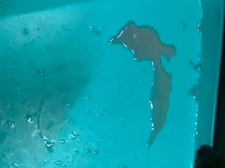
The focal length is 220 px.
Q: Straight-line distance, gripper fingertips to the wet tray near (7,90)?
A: about 10.2 centimeters
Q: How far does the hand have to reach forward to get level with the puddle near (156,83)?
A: about 13.3 centimeters
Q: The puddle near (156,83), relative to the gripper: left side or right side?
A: right
